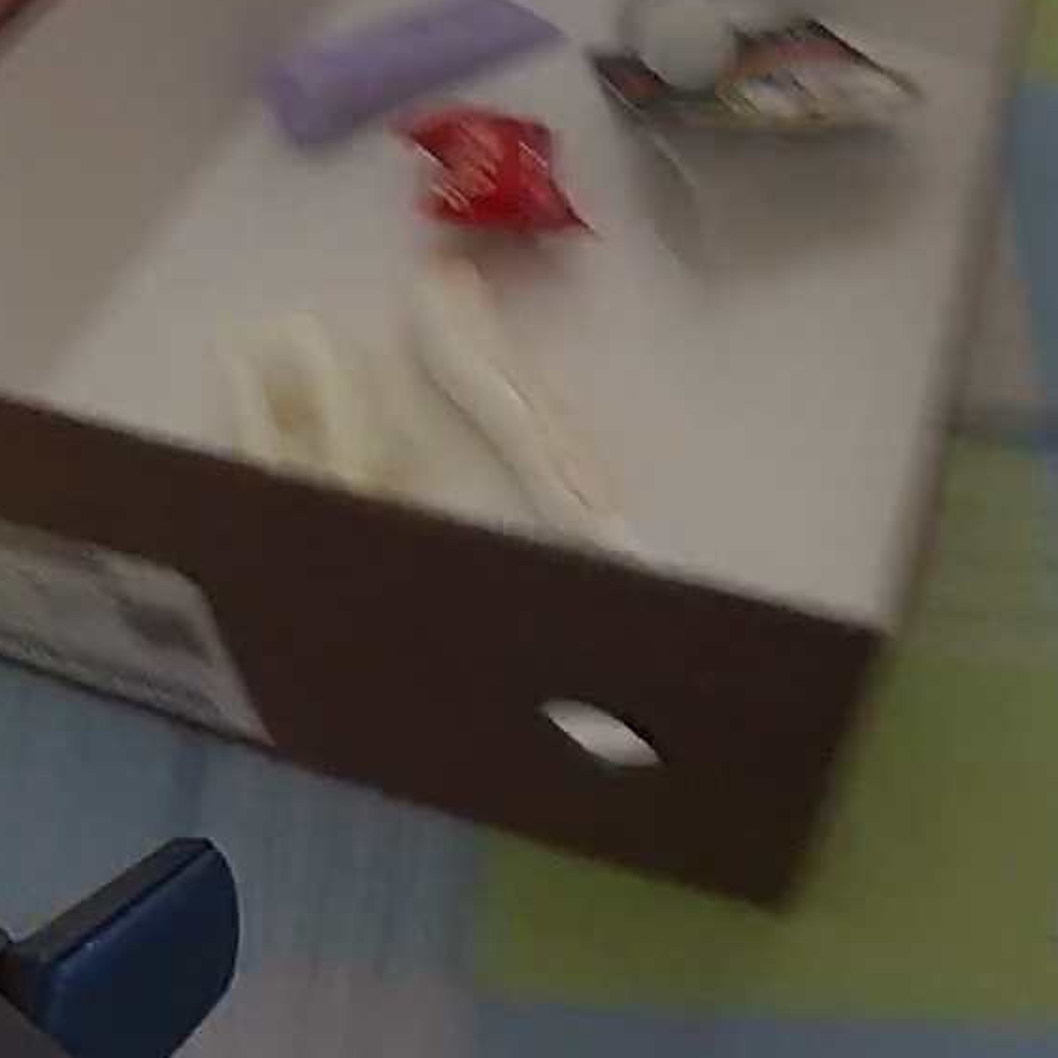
Versus the purple bar, is the printed packet located at (781,83) further right or further left in the image? -> Right.
Tell me whether the white ball is left or right of the red packet located at (489,174) in the image. -> Right.
I'm curious, is the red packet located at (489,174) narrower than 9.7 cm? (yes/no) -> Yes.
